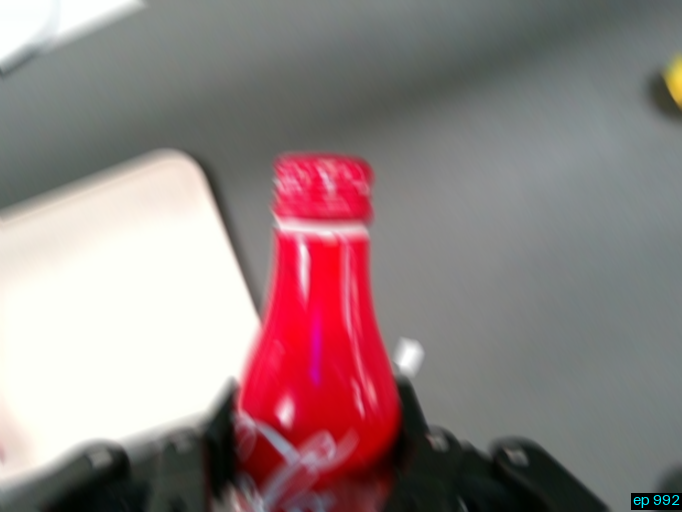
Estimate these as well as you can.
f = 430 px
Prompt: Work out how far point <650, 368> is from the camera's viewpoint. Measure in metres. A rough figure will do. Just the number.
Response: 0.43

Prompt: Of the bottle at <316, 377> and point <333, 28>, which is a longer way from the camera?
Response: point <333, 28>

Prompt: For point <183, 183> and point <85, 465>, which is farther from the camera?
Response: point <183, 183>

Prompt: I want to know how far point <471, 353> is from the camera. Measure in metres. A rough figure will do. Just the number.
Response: 0.44

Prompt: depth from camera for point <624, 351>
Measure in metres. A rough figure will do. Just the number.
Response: 0.43

